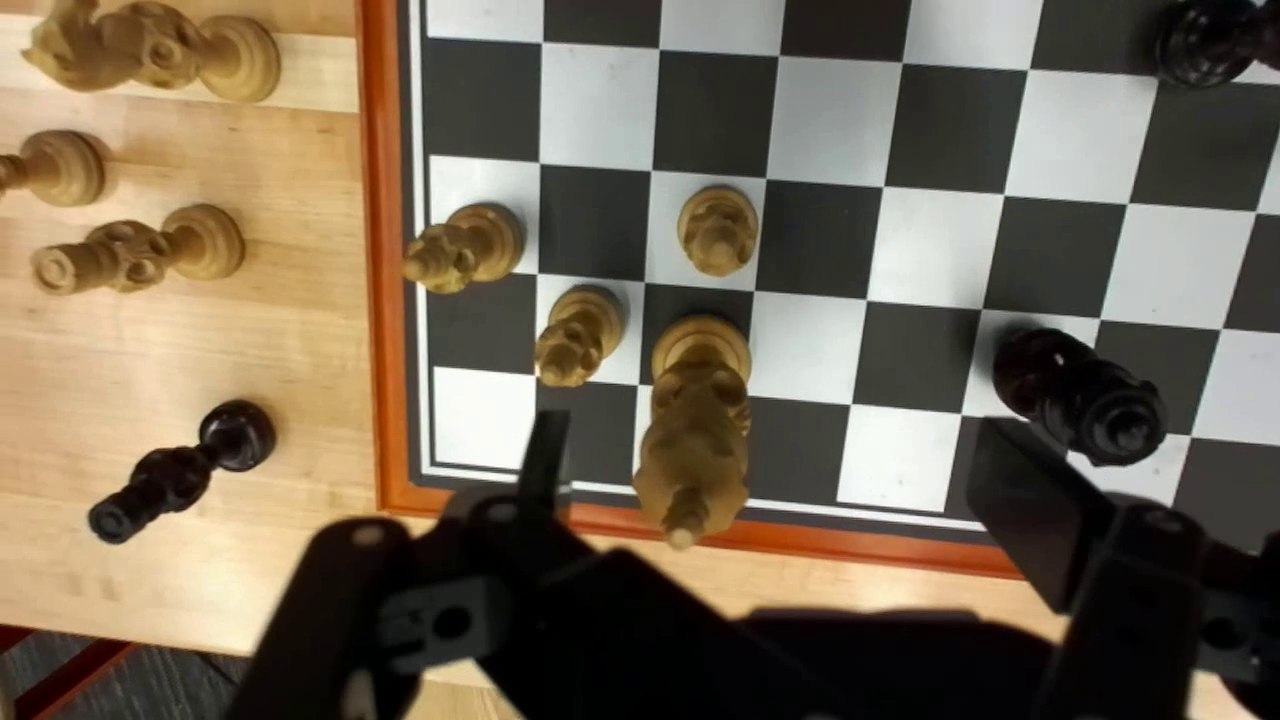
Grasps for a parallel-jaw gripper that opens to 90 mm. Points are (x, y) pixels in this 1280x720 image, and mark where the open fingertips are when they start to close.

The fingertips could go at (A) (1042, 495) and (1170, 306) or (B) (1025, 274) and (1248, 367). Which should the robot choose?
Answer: A

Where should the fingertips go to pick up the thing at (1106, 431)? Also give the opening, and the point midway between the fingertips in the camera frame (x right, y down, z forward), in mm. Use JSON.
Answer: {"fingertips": [[1018, 450], [1132, 328]], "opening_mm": 48, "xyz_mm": [129, 9, 221]}

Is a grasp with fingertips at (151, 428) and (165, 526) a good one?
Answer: Yes

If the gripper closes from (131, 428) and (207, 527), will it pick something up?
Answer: Yes

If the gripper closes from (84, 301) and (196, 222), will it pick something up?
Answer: Yes

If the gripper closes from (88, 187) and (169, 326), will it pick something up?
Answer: Yes

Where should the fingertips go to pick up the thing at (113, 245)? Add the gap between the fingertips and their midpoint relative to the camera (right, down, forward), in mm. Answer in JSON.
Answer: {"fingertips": [[88, 307], [182, 204]], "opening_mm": 57, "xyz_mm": [-176, -36, 255]}

